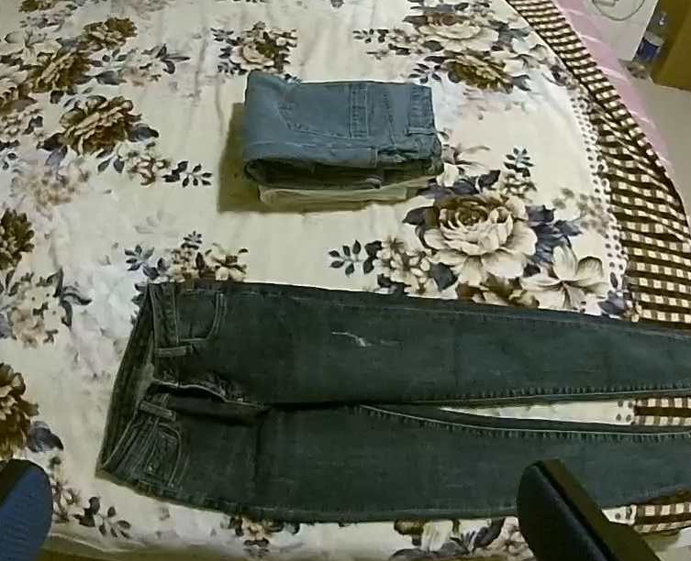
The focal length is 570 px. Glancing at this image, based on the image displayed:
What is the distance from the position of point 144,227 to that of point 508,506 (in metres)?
0.673

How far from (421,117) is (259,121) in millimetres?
251

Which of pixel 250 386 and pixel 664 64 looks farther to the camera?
pixel 664 64

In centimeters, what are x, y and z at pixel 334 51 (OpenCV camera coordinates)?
(-1.5, -47.2, 109.1)

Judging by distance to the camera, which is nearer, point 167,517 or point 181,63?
point 167,517

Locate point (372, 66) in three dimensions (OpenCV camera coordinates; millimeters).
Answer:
(60, -429, 1069)

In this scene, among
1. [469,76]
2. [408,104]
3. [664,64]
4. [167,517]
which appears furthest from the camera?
[664,64]

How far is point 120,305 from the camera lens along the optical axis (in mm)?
768

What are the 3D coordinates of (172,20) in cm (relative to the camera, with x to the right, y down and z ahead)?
(-37.2, -58.7, 111.6)

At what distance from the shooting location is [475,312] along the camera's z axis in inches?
31.07

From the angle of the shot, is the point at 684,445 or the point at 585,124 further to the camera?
the point at 585,124

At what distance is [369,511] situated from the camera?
66.7 cm

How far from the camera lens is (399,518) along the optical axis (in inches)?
26.33

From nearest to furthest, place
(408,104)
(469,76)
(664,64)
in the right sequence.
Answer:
1. (408,104)
2. (469,76)
3. (664,64)

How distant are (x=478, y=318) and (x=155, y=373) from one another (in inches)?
17.96

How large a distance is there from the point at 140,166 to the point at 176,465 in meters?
0.506

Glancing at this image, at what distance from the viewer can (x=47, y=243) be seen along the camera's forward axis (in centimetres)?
80.7

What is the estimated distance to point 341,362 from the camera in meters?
0.744

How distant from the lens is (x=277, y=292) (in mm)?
789

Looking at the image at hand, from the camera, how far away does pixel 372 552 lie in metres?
0.663

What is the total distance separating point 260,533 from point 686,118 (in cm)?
208.3

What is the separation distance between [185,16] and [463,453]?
1.056 metres

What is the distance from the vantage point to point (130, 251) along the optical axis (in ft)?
2.669
